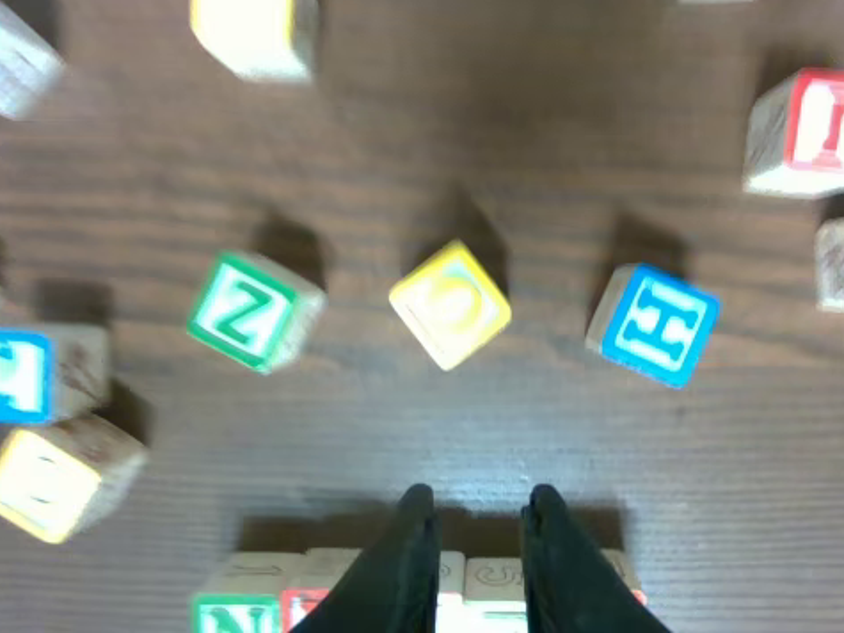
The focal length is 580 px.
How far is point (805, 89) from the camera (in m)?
0.18
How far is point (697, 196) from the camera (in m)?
0.21
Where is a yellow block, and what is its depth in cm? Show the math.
Pixel: (38, 488)
Opposite edges: (16, 525), (61, 450)
Apparent size = √((61 - 16)² + (525 - 450)²) = 87 px
True size ≈ 3.0 cm
Depth = focal length · true size / apparent size = 580 · 3.0 / 87 = 20.0 cm
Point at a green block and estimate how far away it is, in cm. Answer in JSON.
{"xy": [260, 304], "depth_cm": 18.6}
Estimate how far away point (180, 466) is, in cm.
22.1
